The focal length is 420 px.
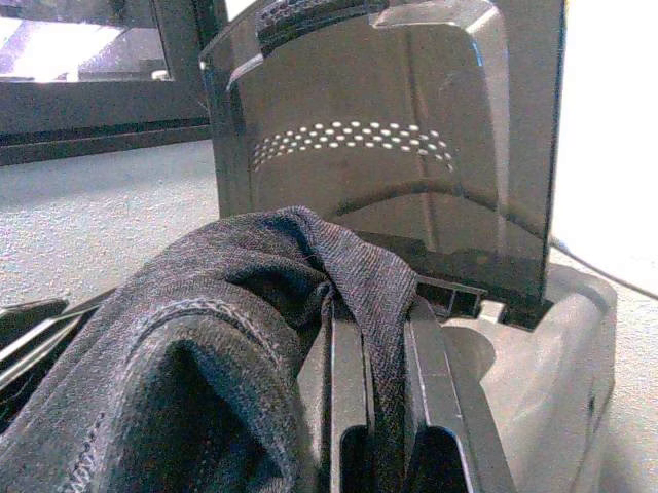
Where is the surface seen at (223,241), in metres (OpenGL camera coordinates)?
(-0.024, 0.000, -0.094)

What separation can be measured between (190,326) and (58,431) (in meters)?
0.033

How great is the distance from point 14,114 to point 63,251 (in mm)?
188

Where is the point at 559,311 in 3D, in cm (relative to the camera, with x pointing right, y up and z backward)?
(15.8, -4.9, -28.3)

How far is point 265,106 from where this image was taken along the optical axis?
0.471 m

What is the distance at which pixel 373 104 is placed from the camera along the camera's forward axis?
0.369m

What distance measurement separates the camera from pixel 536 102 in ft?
0.866

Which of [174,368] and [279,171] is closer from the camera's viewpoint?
[174,368]

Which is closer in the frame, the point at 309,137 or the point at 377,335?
the point at 377,335

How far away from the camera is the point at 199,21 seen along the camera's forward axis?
2.213ft

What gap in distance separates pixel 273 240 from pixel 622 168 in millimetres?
445

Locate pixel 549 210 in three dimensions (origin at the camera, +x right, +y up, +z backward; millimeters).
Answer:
(145, 20, -274)

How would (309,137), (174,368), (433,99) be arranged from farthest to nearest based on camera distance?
(309,137) → (433,99) → (174,368)

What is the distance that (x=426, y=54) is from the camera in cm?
31.4

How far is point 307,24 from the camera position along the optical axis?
37.0cm

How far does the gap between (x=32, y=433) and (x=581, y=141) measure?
1.631 feet

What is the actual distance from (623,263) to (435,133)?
0.159 metres

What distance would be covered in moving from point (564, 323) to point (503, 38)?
192 millimetres

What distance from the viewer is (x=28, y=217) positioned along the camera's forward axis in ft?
1.823

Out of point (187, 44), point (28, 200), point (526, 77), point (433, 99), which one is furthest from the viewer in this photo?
point (187, 44)

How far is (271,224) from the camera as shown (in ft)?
0.326

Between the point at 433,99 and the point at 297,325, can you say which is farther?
the point at 433,99

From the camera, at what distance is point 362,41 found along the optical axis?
352 millimetres
